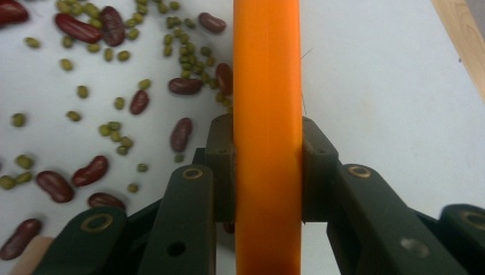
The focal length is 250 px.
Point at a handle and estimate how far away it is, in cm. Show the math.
Position in the image: (267, 86)
Edge pixels: (235, 137), (302, 137)
Apparent size = 302 - 235 = 67 px
True size ≈ 1.9 cm
Distance = focal length · true size / apparent size = 250 · 1.9 / 67 = 7.1 cm
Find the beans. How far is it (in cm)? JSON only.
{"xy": [86, 172], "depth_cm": 10.1}
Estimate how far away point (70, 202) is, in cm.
10.1
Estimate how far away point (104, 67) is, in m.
0.108
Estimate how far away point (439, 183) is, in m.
0.211
